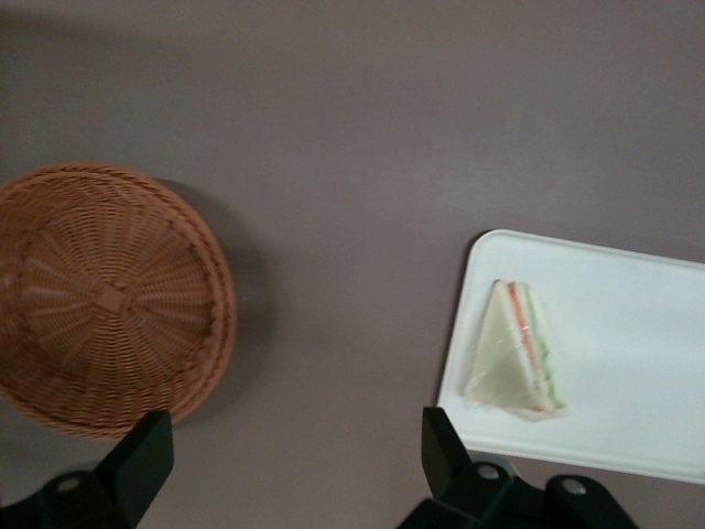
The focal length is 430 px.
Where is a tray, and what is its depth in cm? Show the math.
Pixel: (629, 375)
Edges: (567, 463), (599, 247)
Size in pixels = √((599 - 567)² + (463 - 247)²) = 218 px
True size ≈ 26.7 cm
Distance from the camera = focal length × true size / size in pixels = 430 × 26.7 / 218 = 52.7 cm
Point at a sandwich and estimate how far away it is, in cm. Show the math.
Pixel: (519, 352)
Edges: (511, 411), (540, 306)
Size in pixels = √((540 - 511)² + (411 - 306)²) = 109 px
True size ≈ 13.2 cm
Distance from the camera = focal length × true size / size in pixels = 430 × 13.2 / 109 = 52.1 cm
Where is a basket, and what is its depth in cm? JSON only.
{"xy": [105, 298], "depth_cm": 47.6}
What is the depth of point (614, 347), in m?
0.506
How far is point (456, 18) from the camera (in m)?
0.454
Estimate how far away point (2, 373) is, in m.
0.458
